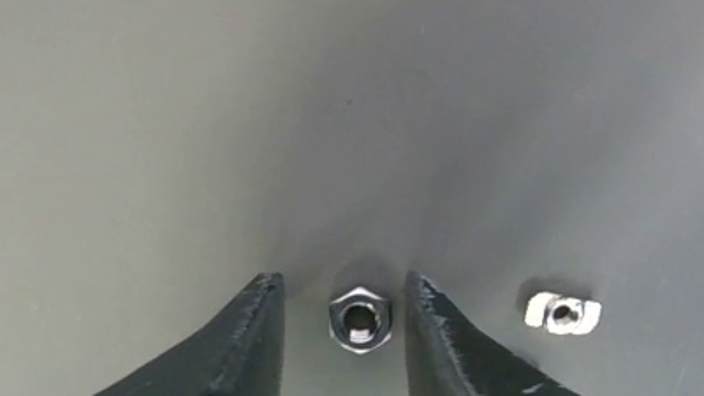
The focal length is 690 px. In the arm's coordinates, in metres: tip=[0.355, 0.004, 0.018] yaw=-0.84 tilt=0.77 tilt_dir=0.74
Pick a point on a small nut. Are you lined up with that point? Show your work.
Small nut: pixel (361, 319)
Going straight down, the gripper lands at: (341, 288)
Gap right in the picture ≈ 0.005 m
Gap up in the picture ≈ -0.007 m
Picture right, in the arm's axes = (cos(yaw), sin(yaw)) = (cos(-0.84), sin(-0.84)) = (0.667, -0.745)
Picture up, in the arm's axes = (-sin(yaw), cos(yaw)) = (0.745, 0.667)
Move = gap right × picture right + gap up × picture up = 0.005 × (0.667, -0.745) + (-0.007) × (0.745, 0.667) = (-0.002, -0.008) m
New position = tip + move = (0.355, 0.004) + (-0.002, -0.008) = (0.353, -0.004) m
Distance to move = √((-0.002)² + (-0.008)²) = 0.008 m
Lined up (within 0.02 m)? 0.008 < 0.02, so yes
